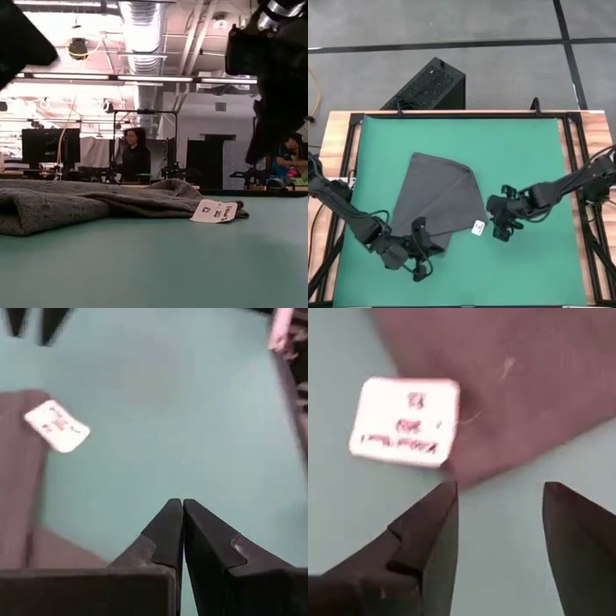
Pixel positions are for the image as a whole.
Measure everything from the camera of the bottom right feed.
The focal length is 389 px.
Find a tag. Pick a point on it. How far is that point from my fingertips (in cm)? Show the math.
Where the fingertips would meet: pixel (497, 497), depth ≈ 10.9 cm
Tag: pixel (405, 421), depth ≈ 17.9 cm
Forward = object depth − fingertip depth = 17.9 − 10.9 = 7.0 cm
Right of the fingertips ≈ -3.6 cm
Down from the fingertips ≈ -2.3 cm
Distance = √(forward² + right² + down²) = √(7.0² + (-3.6)² + (-2.3)²) = 8.2 cm
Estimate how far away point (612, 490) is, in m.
0.167
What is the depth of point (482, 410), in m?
0.175
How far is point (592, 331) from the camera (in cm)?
17.5
